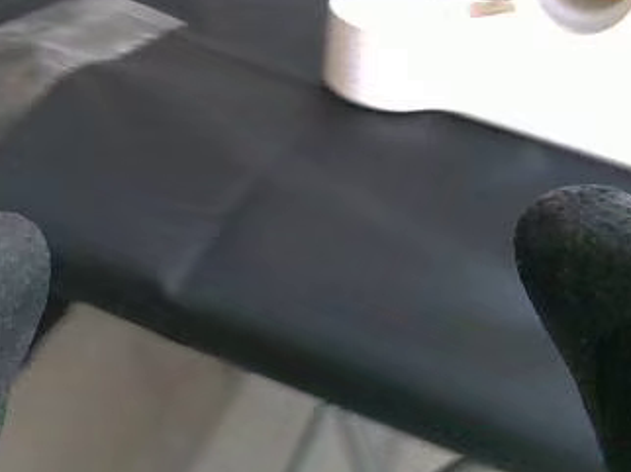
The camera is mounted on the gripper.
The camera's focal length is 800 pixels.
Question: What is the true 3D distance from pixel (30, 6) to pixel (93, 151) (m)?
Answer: I get 0.146 m.

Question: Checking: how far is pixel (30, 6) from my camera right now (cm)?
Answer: Maybe 37.1 cm.

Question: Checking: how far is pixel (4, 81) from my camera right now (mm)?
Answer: Estimated at 304 mm.

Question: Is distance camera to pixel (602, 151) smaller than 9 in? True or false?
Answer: False.

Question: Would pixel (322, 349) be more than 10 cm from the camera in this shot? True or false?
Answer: True.

